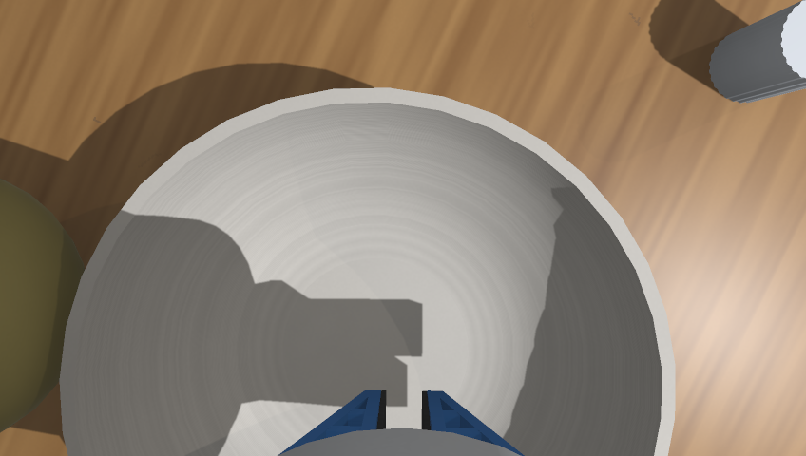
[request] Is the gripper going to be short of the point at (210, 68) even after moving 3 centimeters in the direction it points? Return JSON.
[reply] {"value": false}
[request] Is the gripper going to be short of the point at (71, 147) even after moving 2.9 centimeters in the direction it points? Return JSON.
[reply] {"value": false}
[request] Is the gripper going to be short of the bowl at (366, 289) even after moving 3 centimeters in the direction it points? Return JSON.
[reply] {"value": false}
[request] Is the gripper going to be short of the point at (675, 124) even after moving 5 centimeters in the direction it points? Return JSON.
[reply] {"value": false}
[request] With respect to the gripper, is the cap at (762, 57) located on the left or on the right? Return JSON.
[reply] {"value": "right"}
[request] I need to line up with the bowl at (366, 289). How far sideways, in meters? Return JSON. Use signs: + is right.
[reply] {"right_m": -0.010}
